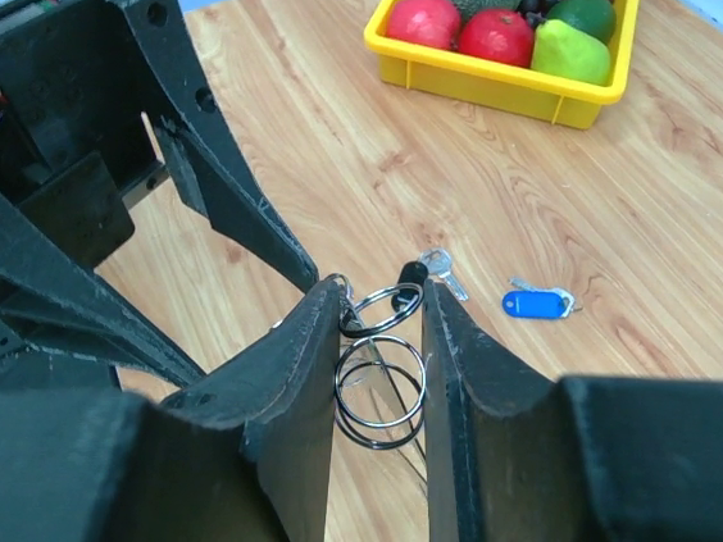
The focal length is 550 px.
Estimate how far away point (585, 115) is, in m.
0.521
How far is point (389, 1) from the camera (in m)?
0.556
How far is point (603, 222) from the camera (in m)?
0.483
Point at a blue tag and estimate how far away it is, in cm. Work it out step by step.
Location: (526, 304)
Opposite edges: (501, 304), (565, 304)
Span in pixels = 565 - 501 = 64 px
True span ≈ 5.0 cm
Depth = focal length * true span / span in pixels = 550 * 5.0 / 64 = 43.0 cm
